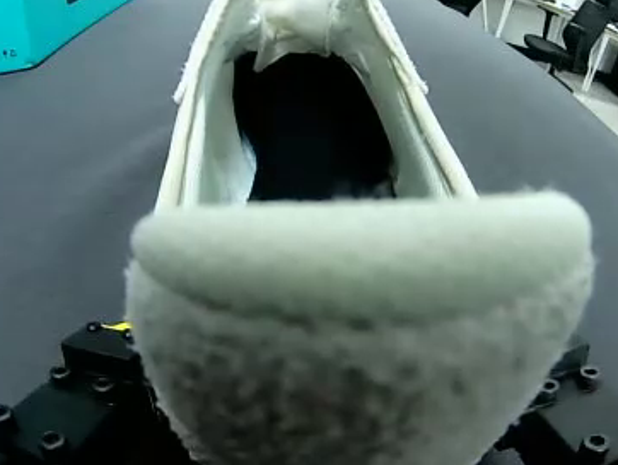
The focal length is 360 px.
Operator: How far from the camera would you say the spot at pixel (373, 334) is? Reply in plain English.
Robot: The depth is 0.041 meters.
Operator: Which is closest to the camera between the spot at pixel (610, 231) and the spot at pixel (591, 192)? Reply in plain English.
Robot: That's the spot at pixel (610, 231).
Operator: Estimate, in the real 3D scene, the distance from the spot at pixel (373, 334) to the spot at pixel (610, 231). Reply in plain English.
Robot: Approximately 0.254 meters.
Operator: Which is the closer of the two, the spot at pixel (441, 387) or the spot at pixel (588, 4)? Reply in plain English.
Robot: The spot at pixel (441, 387) is nearer the lens.
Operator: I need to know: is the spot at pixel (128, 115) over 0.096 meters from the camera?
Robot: Yes
